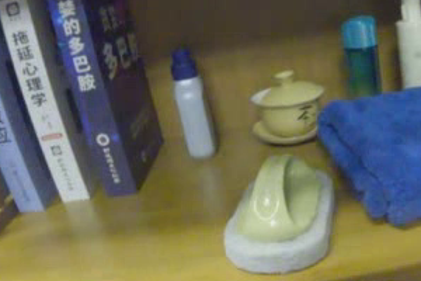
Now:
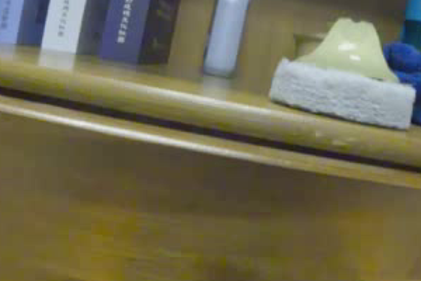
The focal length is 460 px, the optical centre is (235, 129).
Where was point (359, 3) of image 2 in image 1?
[303, 23]
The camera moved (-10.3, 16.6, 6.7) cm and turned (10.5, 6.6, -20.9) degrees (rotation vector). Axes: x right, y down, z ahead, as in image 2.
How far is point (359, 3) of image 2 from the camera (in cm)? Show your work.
Same point in image 1: (303, 23)
Lens distortion: too large to triangulate
Depth by eye ≈ 53.1 cm
